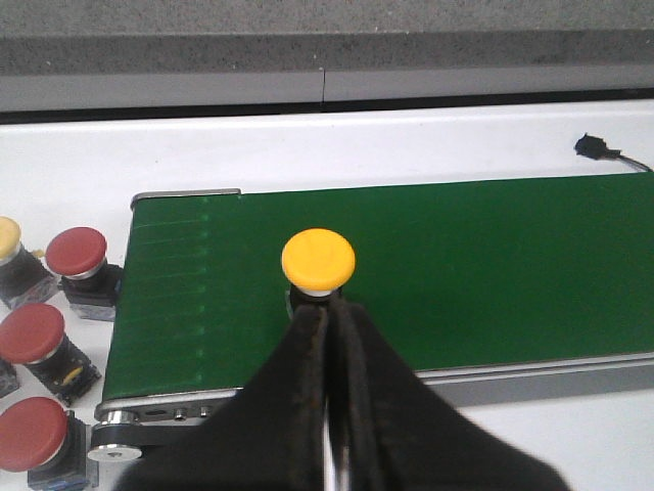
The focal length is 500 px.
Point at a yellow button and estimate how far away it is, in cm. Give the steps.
Pixel: (317, 256)
Edge pixels: (281, 259), (355, 259)
Apparent size = 355 - 281 = 74 px
Physical size ≈ 3.9 cm
Distance = focal length · physical size / apparent size = 500 · 3.9 / 74 = 26.4 cm
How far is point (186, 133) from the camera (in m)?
0.512
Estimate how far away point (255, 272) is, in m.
0.337
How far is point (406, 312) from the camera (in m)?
0.323
